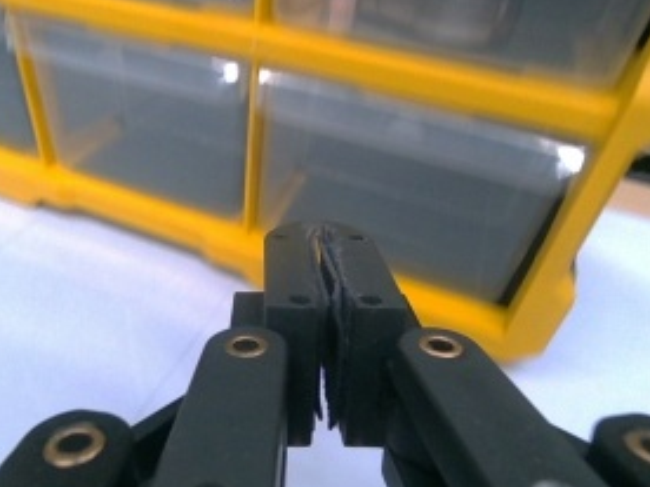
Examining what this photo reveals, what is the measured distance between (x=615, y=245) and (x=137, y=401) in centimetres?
27.9

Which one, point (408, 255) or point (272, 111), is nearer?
point (272, 111)

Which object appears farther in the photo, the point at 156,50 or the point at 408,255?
the point at 408,255

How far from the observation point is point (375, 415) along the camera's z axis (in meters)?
0.087

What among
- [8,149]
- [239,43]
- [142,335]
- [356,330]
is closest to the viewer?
[356,330]

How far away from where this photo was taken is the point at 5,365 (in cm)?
19.4

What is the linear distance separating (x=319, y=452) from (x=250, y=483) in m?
0.147

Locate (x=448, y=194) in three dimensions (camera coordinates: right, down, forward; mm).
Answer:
(46, -18, 199)

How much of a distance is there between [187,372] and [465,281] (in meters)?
0.121

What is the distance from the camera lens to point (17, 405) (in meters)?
0.182

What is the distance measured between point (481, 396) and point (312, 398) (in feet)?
0.096

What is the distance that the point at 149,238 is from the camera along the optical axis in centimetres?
26.6

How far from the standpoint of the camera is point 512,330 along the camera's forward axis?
0.209 m

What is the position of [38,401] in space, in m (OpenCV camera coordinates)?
(-0.110, 0.061, 0.185)

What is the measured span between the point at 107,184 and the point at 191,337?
97 millimetres

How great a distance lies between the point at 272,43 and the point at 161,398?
0.462ft

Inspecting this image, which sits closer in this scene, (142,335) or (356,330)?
(356,330)

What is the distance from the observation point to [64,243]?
255 millimetres

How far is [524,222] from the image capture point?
196mm

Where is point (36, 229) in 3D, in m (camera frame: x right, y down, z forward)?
(-0.155, -0.008, 0.260)

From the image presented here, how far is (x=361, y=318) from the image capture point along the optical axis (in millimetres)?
83

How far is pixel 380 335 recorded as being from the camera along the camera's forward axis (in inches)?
3.30

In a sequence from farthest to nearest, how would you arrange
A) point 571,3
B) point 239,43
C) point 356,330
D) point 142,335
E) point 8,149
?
1. point 8,149
2. point 142,335
3. point 239,43
4. point 571,3
5. point 356,330
